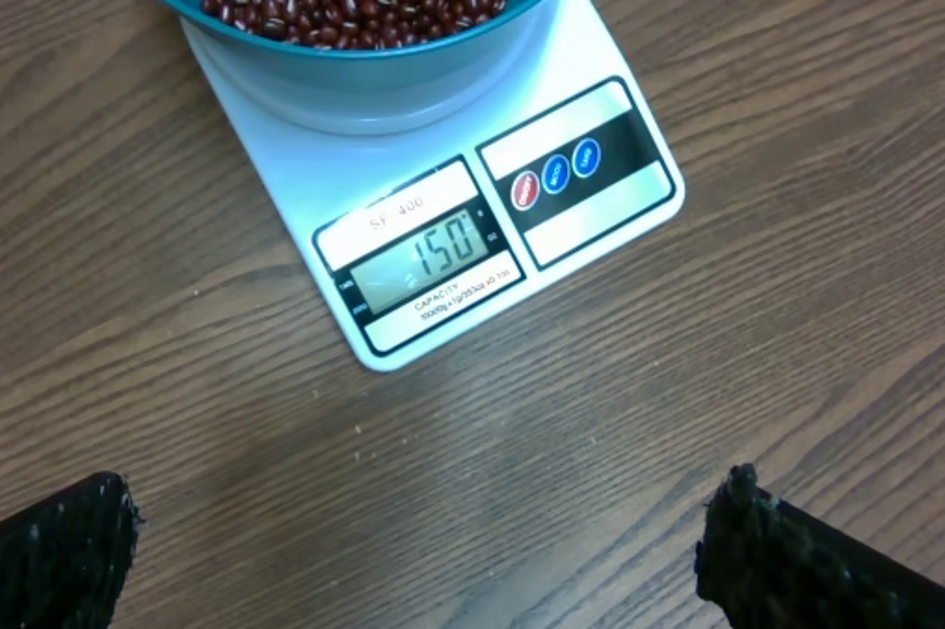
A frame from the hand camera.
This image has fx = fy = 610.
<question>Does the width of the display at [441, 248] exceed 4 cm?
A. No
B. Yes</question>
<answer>A. No</answer>
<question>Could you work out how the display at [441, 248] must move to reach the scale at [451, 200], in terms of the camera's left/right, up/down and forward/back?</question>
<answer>Right by 0.4 cm; up by 1.9 cm; back by 0.0 cm.</answer>
